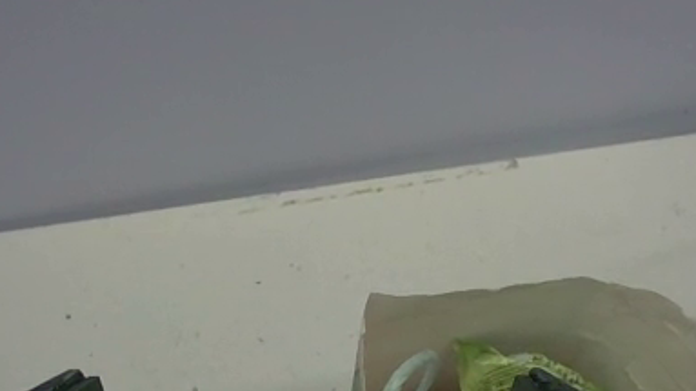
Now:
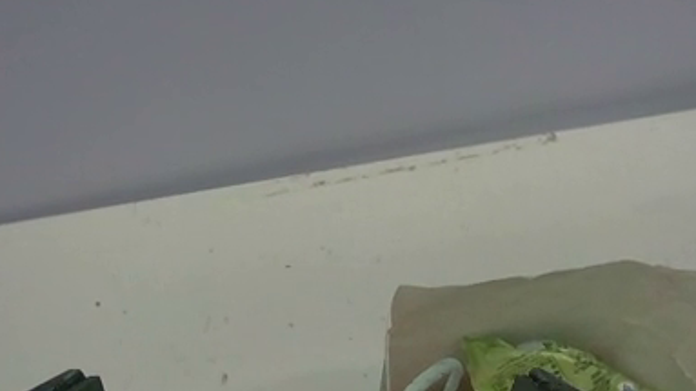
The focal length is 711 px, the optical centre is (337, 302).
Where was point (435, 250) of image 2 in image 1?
[401, 268]
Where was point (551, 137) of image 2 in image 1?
[512, 163]
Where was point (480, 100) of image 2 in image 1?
[445, 126]
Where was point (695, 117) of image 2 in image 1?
[646, 147]
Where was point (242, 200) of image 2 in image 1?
[213, 218]
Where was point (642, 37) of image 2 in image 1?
[598, 70]
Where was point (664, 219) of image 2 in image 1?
[618, 242]
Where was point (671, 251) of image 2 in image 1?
[625, 273]
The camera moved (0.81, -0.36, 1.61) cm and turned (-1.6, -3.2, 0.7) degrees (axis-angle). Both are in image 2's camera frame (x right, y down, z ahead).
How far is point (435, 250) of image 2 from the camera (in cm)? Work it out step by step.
Same point in image 1: (401, 268)
Lens distortion: small
Corrected for the turn = (401, 268) rotated by (1.6, 3.2, -0.7) degrees = (441, 247)
Shift in x = 441 - 435 = 6 px, too small to triangulate
Estimated depth ≈ 62.6 cm
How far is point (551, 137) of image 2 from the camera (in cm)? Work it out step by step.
Same point in image 1: (512, 163)
Lens distortion: small
Corrected for the turn = (512, 163) rotated by (1.6, 3.2, -0.7) degrees = (554, 138)
Shift in x = 554 - 551 = 3 px, too small to triangulate
Estimated depth ≈ 69.5 cm
